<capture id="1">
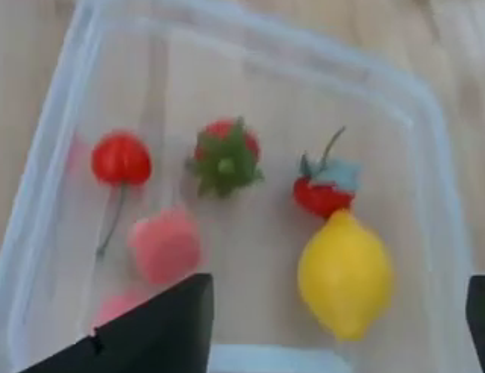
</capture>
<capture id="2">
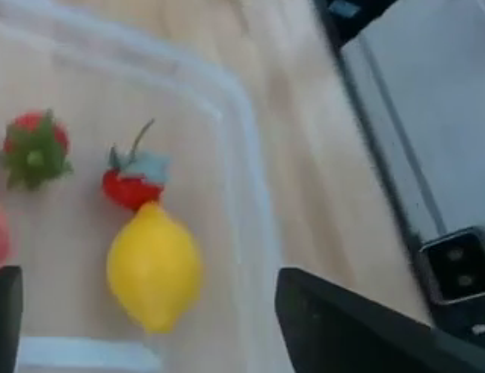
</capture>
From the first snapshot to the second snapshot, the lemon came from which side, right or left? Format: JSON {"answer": "right"}
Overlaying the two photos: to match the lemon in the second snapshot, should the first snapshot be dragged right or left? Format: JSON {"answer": "left"}
